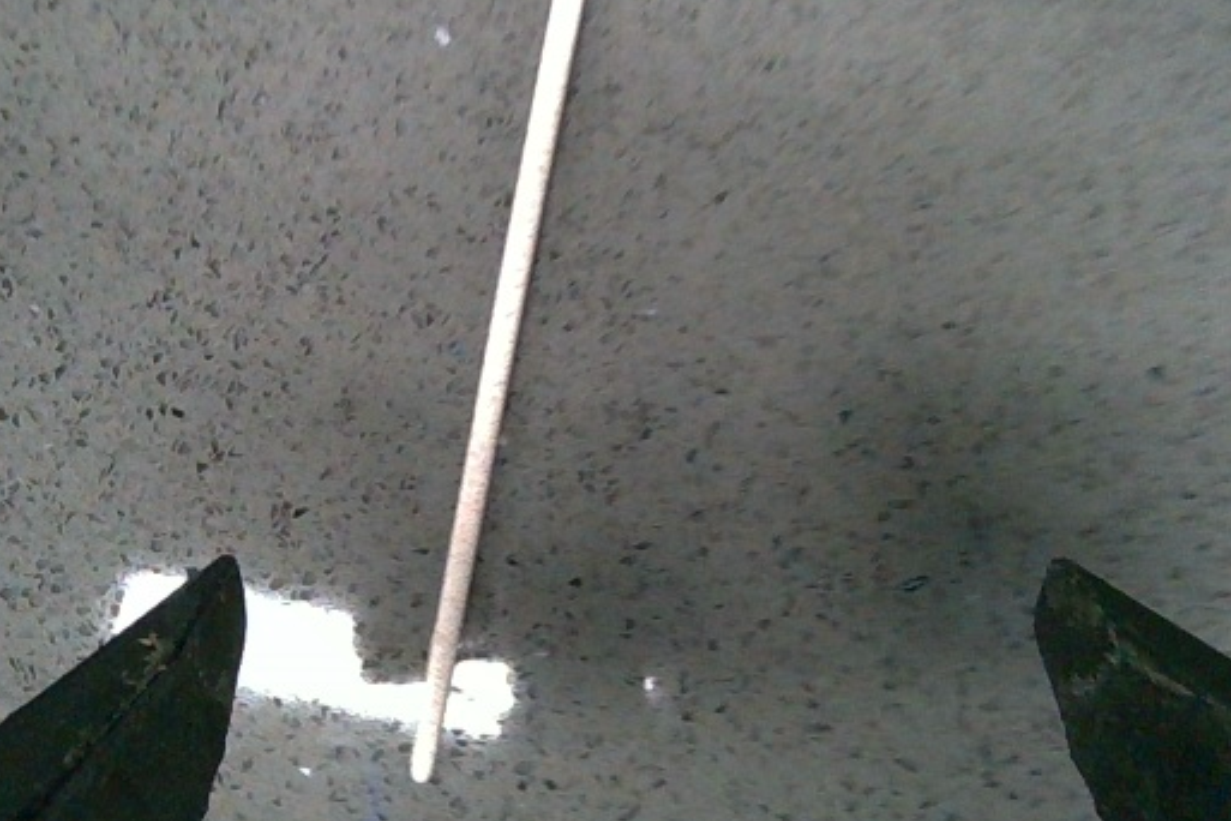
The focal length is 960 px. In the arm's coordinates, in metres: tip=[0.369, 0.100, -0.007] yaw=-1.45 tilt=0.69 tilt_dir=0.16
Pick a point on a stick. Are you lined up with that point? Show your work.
Stick: at (471, 500)
Going straight down, the gripper lands at: (592, 556)
Error right in the image ≈ -0.025 m
Error up in the image ≈ 0.011 m
Image right, in the arm's axes = (cos(yaw), sin(yaw)) = (cos(-1.45), sin(-1.45)) = (0.121, -0.993)
Image up, in the arm's axes = (-sin(yaw), cos(yaw)) = (0.993, 0.121)
Move = error right * image right + error up * image up = -0.025 * (0.121, -0.993) + 0.011 * (0.993, 0.121) = (0.008, 0.026) m
Target = tip + move = (0.369, 0.100) + (0.008, 0.026) = (0.377, 0.126) m
Distance to move = sqrt(0.008^2 + 0.026^2) = 0.027 m
Lined up (within 0.02 m)? 0.027 >= 0.02, so no
